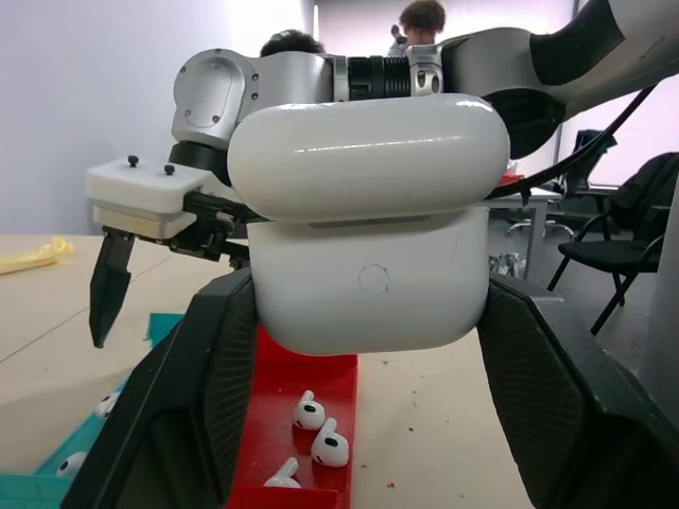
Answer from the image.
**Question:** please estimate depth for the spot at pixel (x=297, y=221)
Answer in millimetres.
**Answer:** 81 mm

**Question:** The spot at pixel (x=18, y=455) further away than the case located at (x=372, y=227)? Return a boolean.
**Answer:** true

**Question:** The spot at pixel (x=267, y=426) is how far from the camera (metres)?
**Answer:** 0.254 m

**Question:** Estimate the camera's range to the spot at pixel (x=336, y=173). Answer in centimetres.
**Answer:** 7.4 cm

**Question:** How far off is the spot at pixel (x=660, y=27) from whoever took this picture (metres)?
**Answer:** 0.230 m

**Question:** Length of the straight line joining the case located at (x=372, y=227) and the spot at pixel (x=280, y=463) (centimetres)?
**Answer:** 18.9 cm

